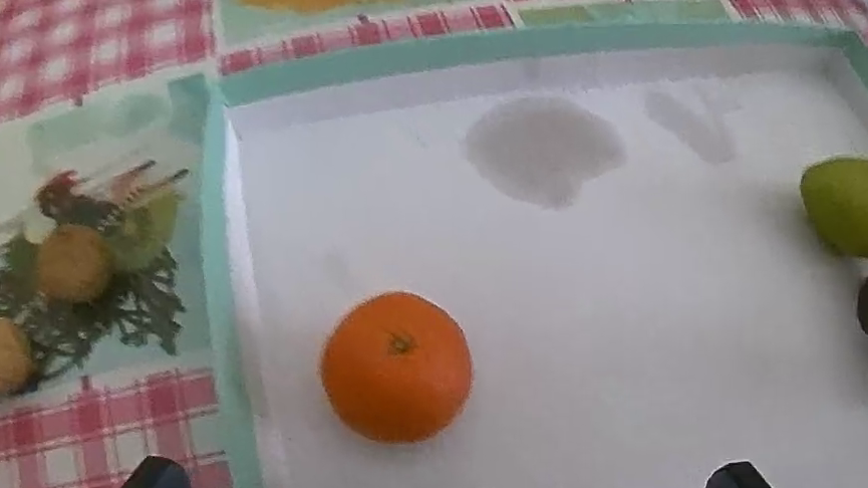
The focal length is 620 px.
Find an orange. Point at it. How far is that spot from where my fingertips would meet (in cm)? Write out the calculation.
Where the fingertips would meet: pixel (439, 441), depth ≈ 13.1 cm
Orange: pixel (394, 364), depth ≈ 14.4 cm
Ahead = object depth - fingertip depth = 14.4 - 13.1 = 1.3 cm
Right of the fingertips ≈ -1.1 cm
Down from the fingertips ≈ -1.5 cm
Total distance = sqrt(ahead^2 + right^2 + down^2) = sqrt(1.3^2 + (-1.1)^2 + (-1.5)^2) = 2.3 cm
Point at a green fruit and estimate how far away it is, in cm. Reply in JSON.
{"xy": [863, 206], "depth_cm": 18.2}
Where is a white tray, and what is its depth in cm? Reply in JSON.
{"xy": [657, 319], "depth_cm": 18.9}
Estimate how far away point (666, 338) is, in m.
0.186
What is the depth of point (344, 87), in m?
0.204
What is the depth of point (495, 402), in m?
0.174
